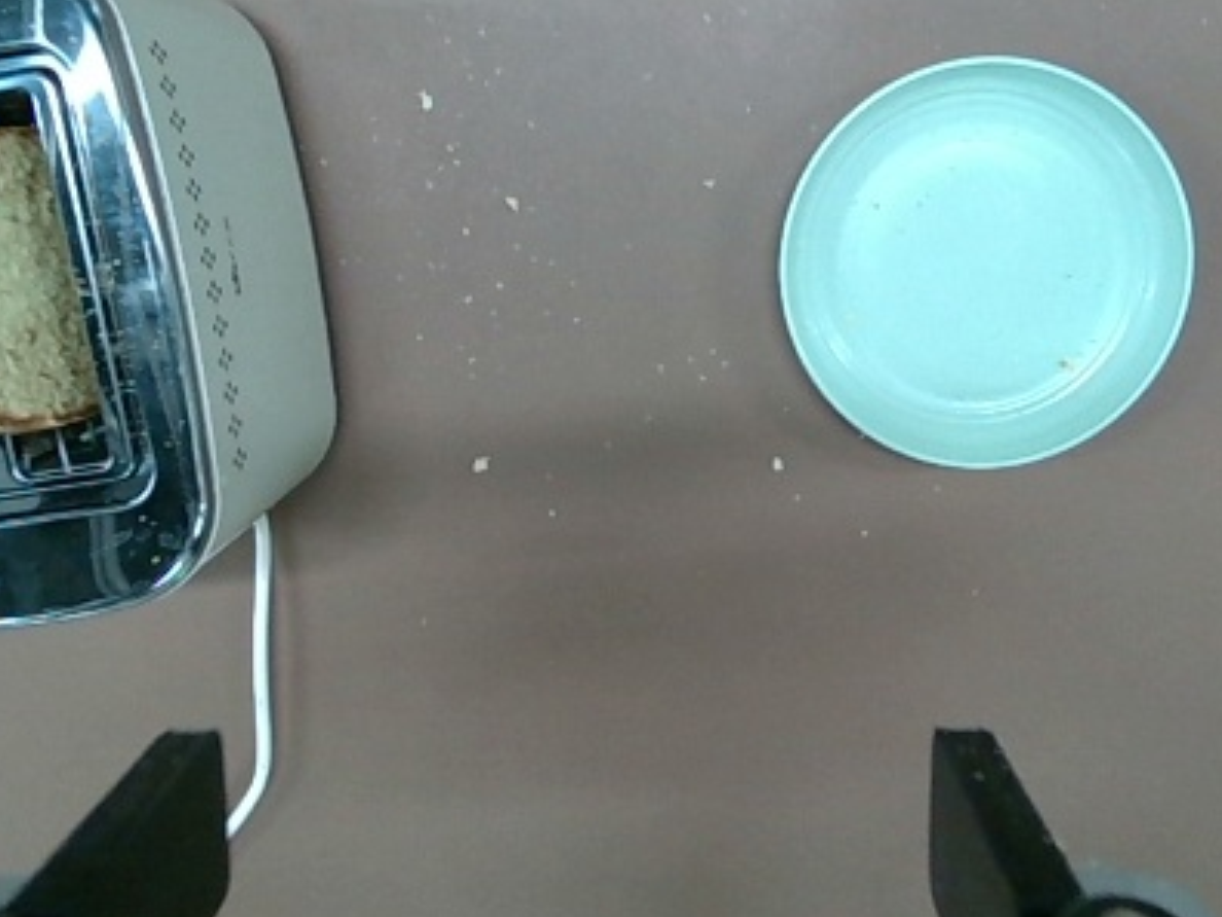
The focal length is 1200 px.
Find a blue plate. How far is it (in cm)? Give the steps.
Position in the image: (989, 260)
Opposite edges: (839, 410), (1133, 115)
Size in pixels = sqrt((1133 - 839)**2 + (410 - 115)**2) = 416 px
Physical size ~ 19.7 cm
Distance = focal length * physical size / size in pixels = 1200 * 19.7 / 416 = 56.8 cm
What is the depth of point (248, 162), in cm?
51.4
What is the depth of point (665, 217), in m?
0.592
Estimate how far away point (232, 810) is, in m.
0.636
